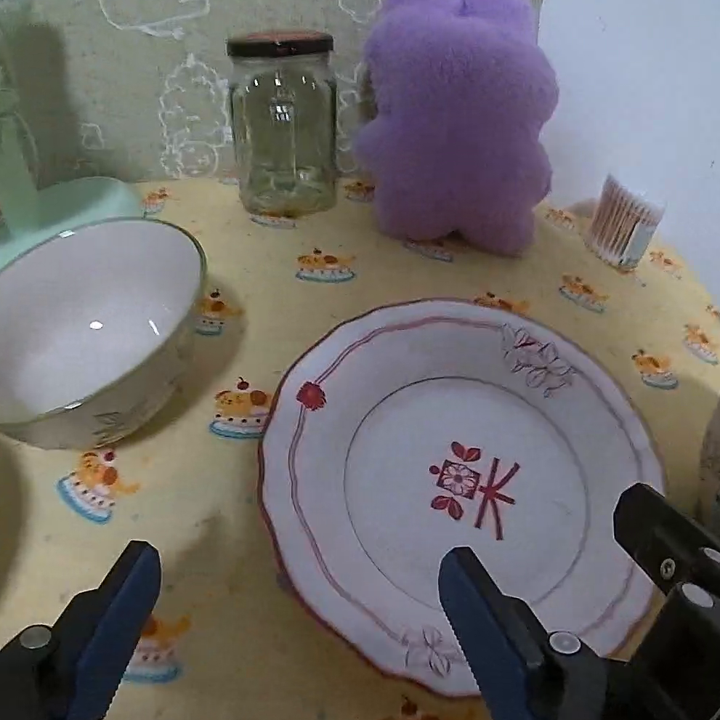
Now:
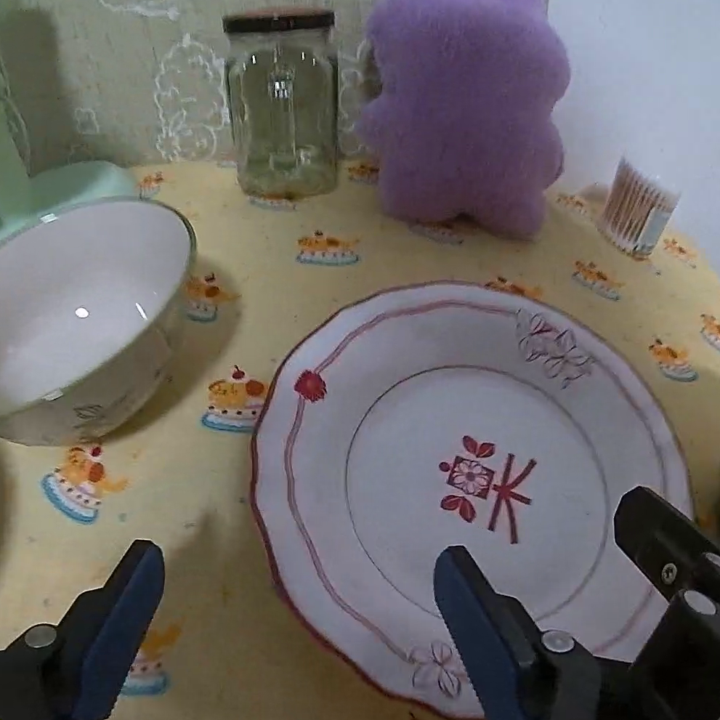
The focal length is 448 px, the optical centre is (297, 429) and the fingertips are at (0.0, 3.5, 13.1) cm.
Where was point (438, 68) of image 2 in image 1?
[432, 92]
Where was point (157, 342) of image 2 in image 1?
[171, 356]
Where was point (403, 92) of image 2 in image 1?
[398, 115]
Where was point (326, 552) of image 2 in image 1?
[327, 547]
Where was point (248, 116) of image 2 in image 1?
[249, 136]
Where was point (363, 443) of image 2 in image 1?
[360, 449]
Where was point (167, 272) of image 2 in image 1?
[179, 290]
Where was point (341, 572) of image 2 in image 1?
[340, 564]
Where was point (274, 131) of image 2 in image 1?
[276, 152]
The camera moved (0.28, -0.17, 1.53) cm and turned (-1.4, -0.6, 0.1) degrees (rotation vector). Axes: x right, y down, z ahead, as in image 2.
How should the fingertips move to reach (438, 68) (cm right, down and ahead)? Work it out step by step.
In image 1: (432, 92)
Lens distortion: too large to triangulate
Depth by eye: about 19.1 cm
Right of the camera: about 8.4 cm
Down from the camera: about -21.4 cm
Offset = (right, down, depth) - fingertips = (8.4, -21.4, 19.1) - (0.0, 3.5, 13.1) = (8.4, -24.9, 6.0) cm
Is that point where the fingertips would close? no
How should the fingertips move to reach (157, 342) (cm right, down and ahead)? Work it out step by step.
In image 1: (171, 356)
Lens distortion: too large to triangulate
Depth by eye: about 14.2 cm
Right of the camera: about -4.7 cm
Down from the camera: about -2.9 cm
Offset = (right, down, depth) - fingertips = (-4.7, -2.9, 14.2) - (0.0, 3.5, 13.1) = (-4.7, -6.4, 1.1) cm
Is that point where the fingertips would close? no
